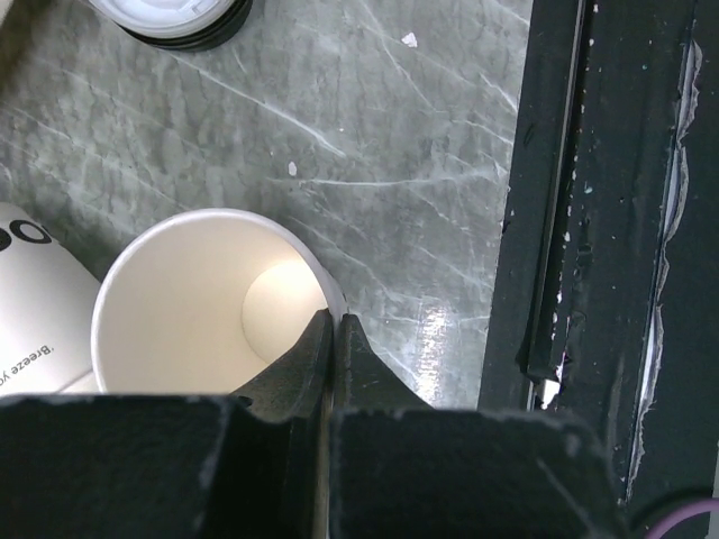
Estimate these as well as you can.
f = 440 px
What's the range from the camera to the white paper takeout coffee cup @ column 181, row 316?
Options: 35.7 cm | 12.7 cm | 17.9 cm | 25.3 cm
17.9 cm

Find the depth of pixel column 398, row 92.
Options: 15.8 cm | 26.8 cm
26.8 cm

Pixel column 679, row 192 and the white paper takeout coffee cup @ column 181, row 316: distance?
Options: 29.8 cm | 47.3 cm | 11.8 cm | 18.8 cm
29.8 cm

